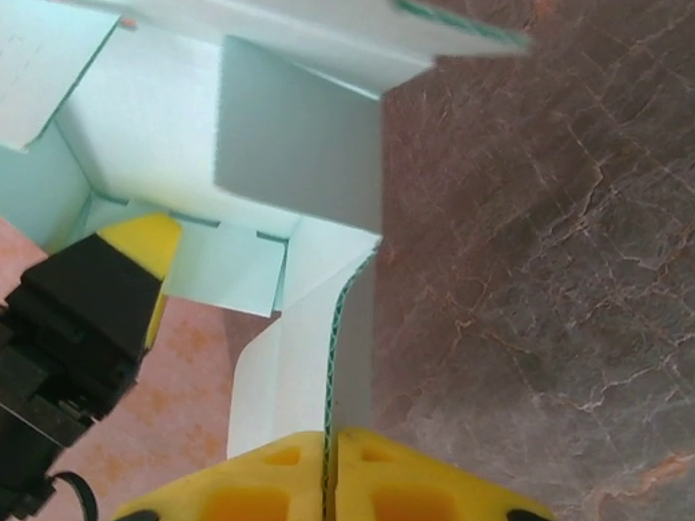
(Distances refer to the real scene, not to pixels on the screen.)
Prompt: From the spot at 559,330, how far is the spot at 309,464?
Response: About 164 mm

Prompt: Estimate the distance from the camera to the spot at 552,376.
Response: About 217 mm

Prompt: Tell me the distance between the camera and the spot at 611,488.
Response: About 197 mm

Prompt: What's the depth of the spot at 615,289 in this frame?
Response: About 189 mm

